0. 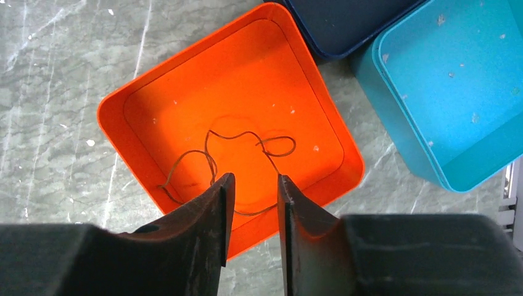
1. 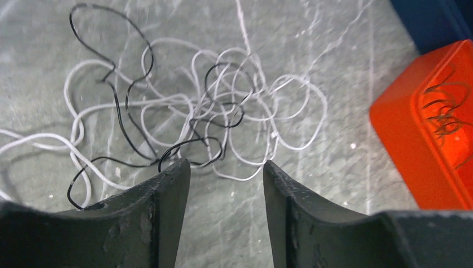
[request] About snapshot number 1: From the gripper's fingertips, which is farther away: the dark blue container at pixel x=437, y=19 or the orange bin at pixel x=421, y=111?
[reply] dark blue container
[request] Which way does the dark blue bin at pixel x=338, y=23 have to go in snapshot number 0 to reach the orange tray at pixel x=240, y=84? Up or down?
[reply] down
